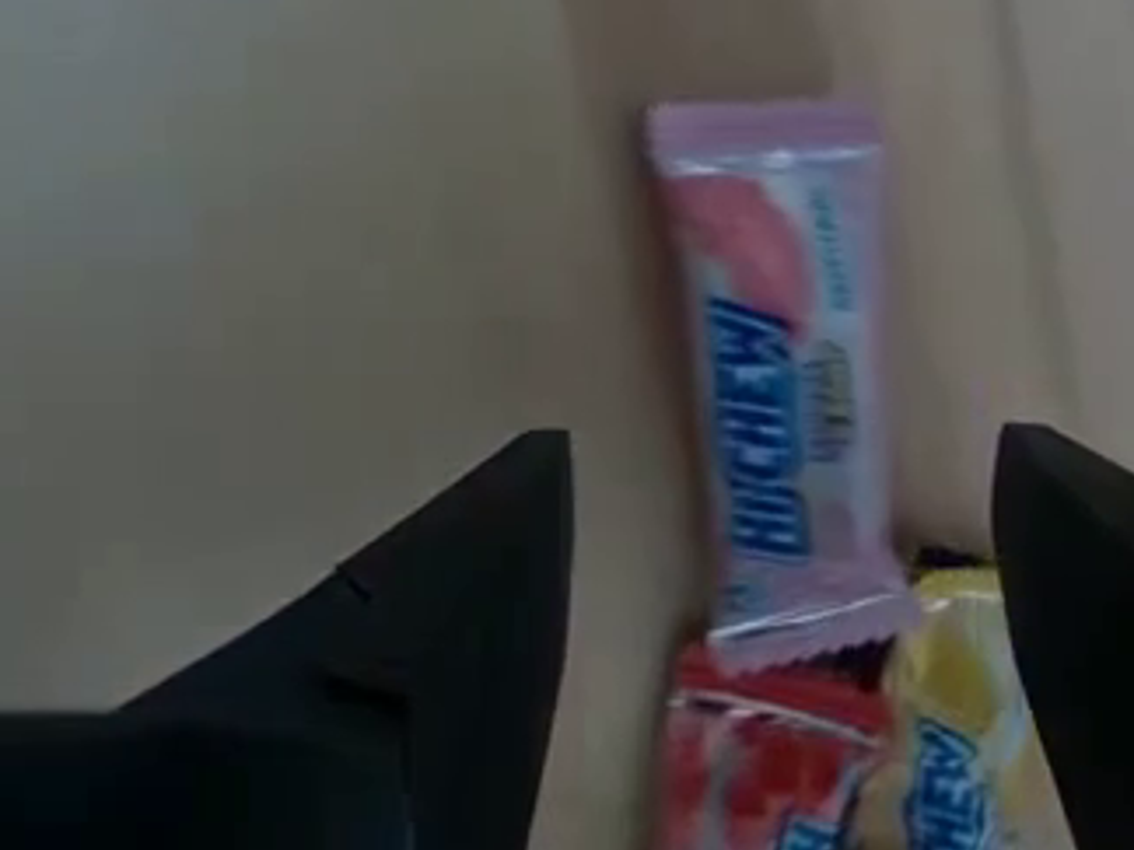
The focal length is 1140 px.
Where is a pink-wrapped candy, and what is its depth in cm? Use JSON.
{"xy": [768, 169], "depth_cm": 12.1}
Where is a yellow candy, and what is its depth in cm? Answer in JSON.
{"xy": [957, 795], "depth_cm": 12.9}
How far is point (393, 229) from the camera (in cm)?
11.7
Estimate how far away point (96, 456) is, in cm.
11.3
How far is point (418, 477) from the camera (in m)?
0.121
